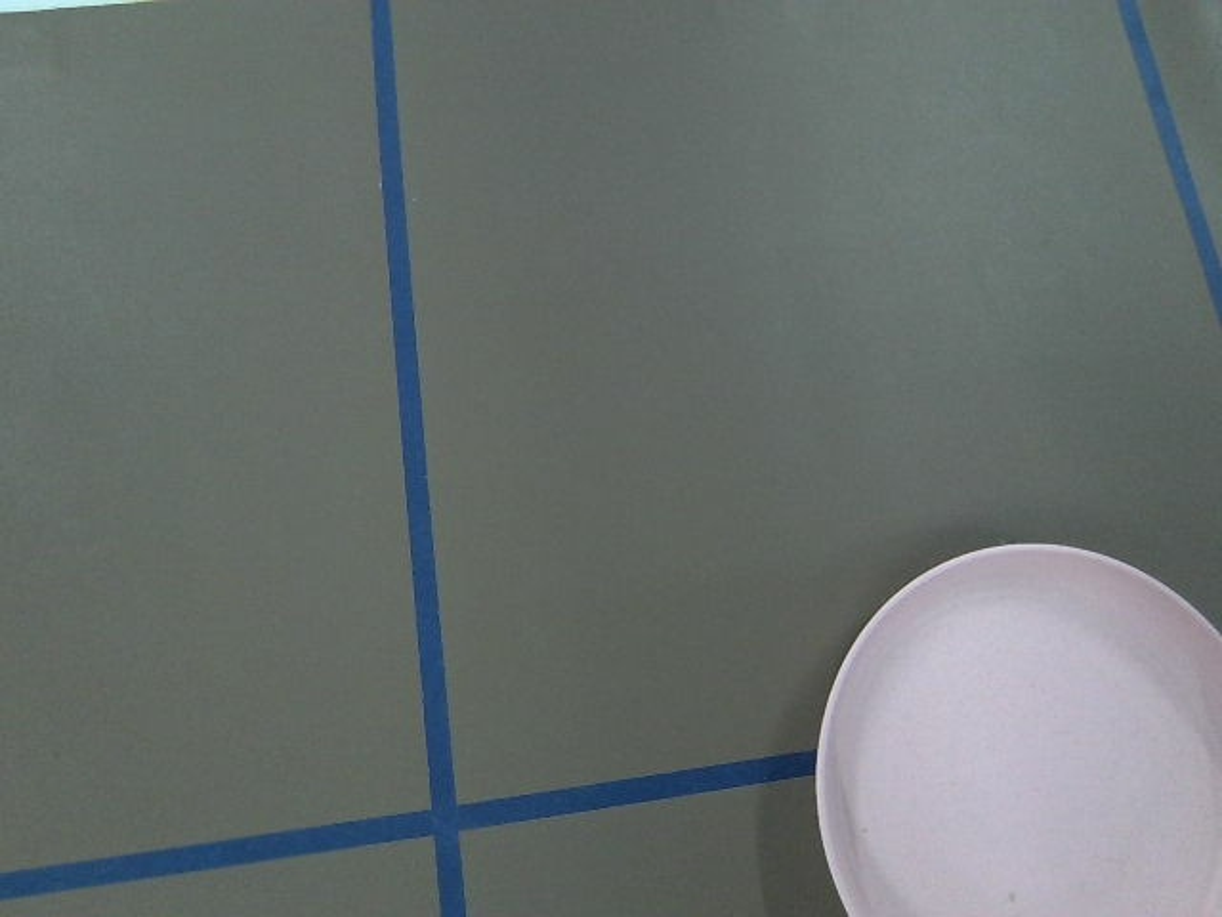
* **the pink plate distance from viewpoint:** 38.3cm
